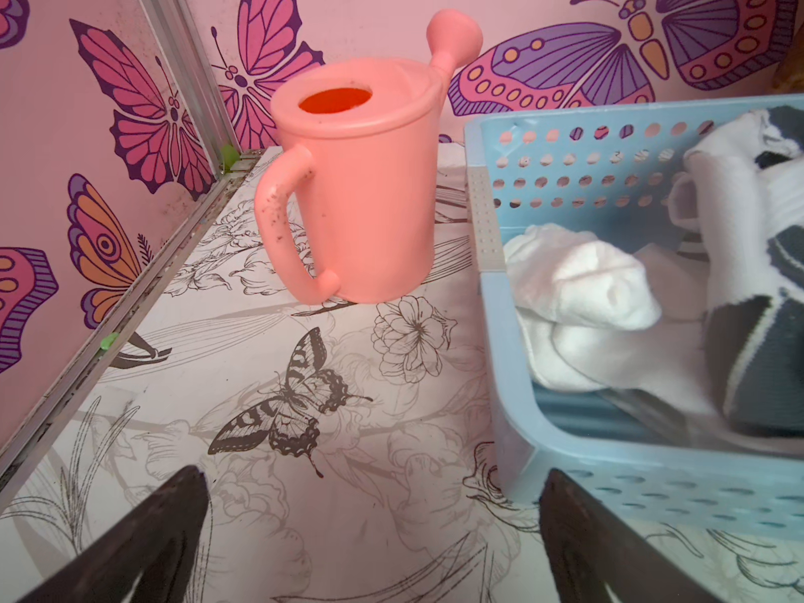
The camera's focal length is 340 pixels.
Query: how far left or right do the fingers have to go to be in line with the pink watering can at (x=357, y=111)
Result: 0.7 cm left.
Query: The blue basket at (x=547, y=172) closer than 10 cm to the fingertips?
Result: No.
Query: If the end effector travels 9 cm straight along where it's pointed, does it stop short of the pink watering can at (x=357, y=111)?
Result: Yes.
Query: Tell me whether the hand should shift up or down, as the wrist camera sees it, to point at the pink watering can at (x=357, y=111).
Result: Up.
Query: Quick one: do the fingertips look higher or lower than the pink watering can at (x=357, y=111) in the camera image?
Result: Lower.
